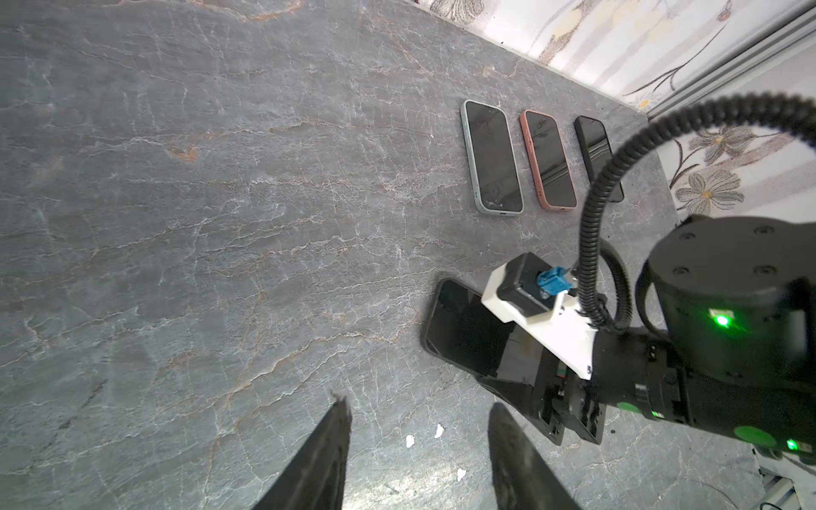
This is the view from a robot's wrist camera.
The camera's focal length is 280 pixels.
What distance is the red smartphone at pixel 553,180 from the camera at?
42.0cm
